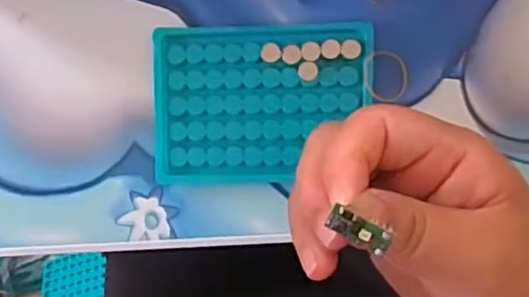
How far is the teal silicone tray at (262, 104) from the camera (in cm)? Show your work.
Edge pixels: (153, 99), (372, 100)
Actual span ≈ 13.3 cm
Span in the image = sqrt((372 - 153)^2 + (100 - 99)^2) = 219 px
Focal length ≈ 620 px
Depth = focal length * actual span / span in the image = 620 * 13.3 / 219 = 37.7 cm
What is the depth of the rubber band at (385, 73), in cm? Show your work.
Edge pixels: (388, 51), (388, 103)
Actual span ≈ 3.1 cm
Span in the image = 103 - 51 = 52 px
Depth = focal length * actual span / span in the image = 620 * 3.1 / 52 = 37.0 cm
